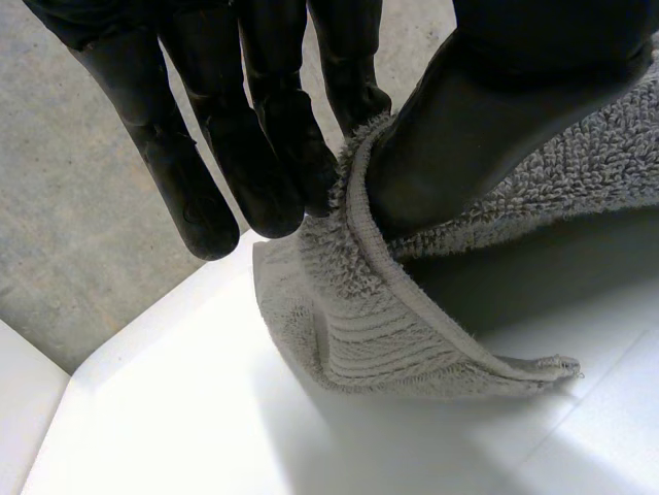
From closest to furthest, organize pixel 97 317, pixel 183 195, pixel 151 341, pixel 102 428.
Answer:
pixel 183 195 → pixel 102 428 → pixel 151 341 → pixel 97 317

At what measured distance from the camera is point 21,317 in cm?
53.9

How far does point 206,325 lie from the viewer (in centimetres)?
40.9

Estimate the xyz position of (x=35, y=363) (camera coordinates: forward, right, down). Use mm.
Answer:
(518, -382, 146)

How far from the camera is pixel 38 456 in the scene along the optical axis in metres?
0.398

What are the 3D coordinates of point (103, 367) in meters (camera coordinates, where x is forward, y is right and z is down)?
(0.497, -0.281, 0.144)

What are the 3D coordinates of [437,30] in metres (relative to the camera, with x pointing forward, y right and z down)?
(0.690, 0.183, -0.379)

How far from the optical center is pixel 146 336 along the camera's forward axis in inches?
19.38

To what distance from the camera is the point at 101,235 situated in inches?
21.95

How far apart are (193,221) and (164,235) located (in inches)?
20.42

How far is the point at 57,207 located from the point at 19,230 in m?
0.053

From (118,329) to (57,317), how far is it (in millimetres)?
80

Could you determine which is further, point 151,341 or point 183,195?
point 151,341

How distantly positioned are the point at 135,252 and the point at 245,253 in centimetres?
17.5

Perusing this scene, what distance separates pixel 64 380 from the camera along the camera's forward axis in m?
0.539

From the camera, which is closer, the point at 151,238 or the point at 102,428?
the point at 102,428

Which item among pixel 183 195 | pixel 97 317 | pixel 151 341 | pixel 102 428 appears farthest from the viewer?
pixel 97 317

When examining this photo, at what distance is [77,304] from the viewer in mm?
562

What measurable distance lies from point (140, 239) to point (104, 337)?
0.152 m

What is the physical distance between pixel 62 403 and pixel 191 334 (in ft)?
0.720

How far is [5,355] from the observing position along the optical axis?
485 millimetres

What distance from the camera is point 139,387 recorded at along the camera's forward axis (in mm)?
379

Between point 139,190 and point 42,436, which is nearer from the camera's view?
point 42,436
